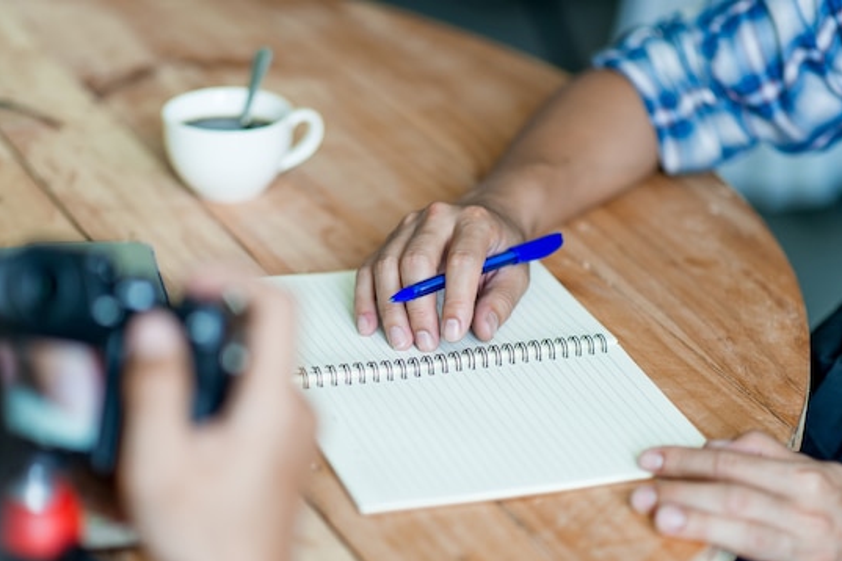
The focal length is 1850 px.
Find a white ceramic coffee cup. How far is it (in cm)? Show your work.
Pixel: (235, 148)
Edge pixels: (165, 144), (323, 137)
Size in pixels = √((323 - 165)² + (144 - 137)²) = 158 px
Actual size ≈ 10.9 cm
Depth = focal length × actual size / size in pixels = 1850 × 10.9 / 158 = 127.6 cm
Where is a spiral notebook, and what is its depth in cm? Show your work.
Pixel: (475, 403)
Edge pixels: (297, 381), (701, 434)
Size in pixels = √((701 - 297)² + (434 - 381)²) = 407 px
Actual size ≈ 23.7 cm
Depth = focal length × actual size / size in pixels = 1850 × 23.7 / 407 = 107.7 cm
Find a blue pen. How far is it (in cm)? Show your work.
Pixel: (489, 265)
Edge pixels: (391, 300), (562, 238)
Size in pixels = √((562 - 391)² + (300 - 238)²) = 182 px
Actual size ≈ 11.6 cm
Depth = focal length × actual size / size in pixels = 1850 × 11.6 / 182 = 117.9 cm
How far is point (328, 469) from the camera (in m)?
1.03
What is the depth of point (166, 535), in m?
0.83
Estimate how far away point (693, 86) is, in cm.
140.5
